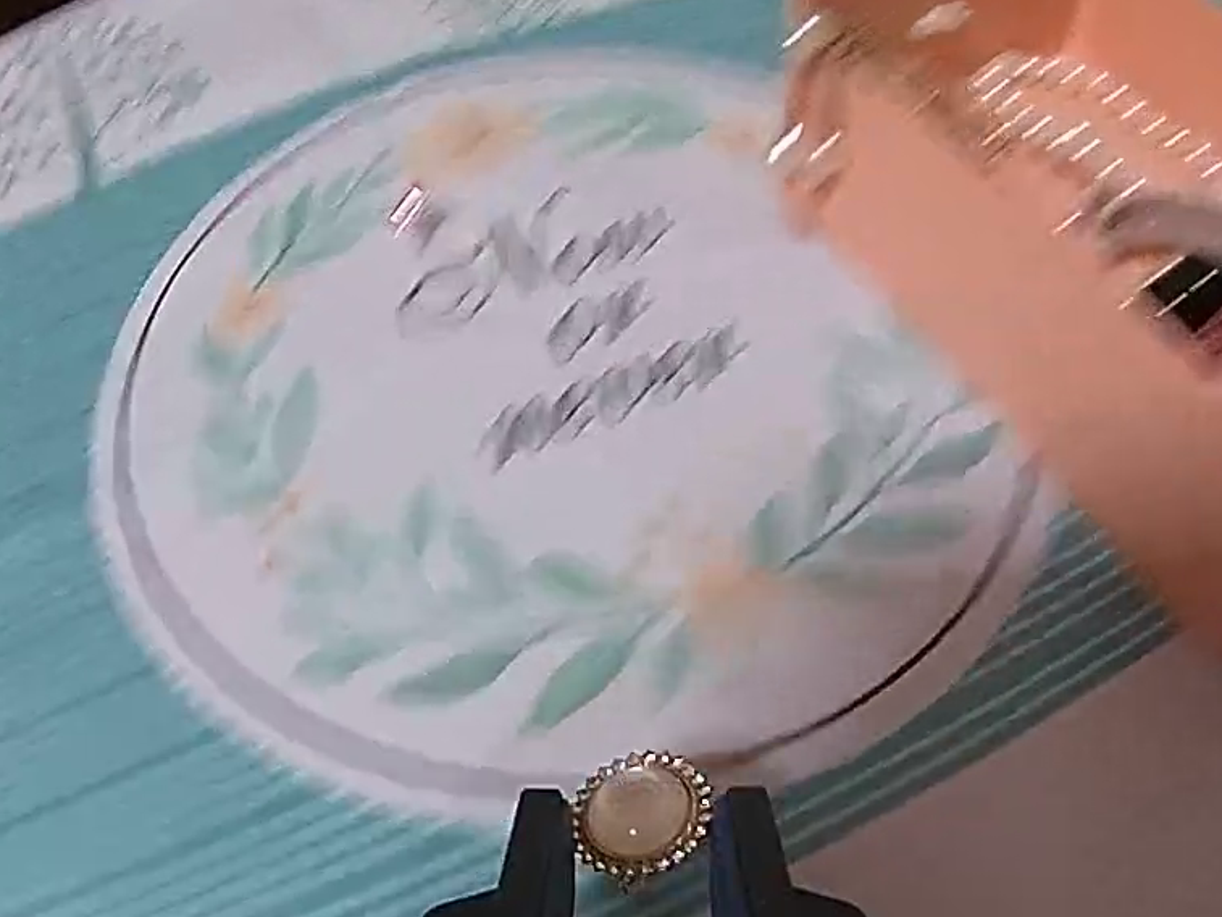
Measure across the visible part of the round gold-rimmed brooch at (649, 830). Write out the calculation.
True size ≈ 1.7 cm
Endpoints: (610, 762), (672, 868)
Size in pixels = √((672 - 610)² + (868 - 762)²) = 123 px
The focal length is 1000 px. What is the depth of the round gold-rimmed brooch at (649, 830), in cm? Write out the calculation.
Depth = focal length · true size / size in pixels = 1000 · 1.7 / 123 = 13.8 cm
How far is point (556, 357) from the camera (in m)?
0.193
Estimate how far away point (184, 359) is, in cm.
19.7
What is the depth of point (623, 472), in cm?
18.0
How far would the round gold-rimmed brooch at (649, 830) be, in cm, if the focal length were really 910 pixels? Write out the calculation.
Depth = focal length · true size / size in pixels = 910 · 1.7 / 123 = 12.6 cm
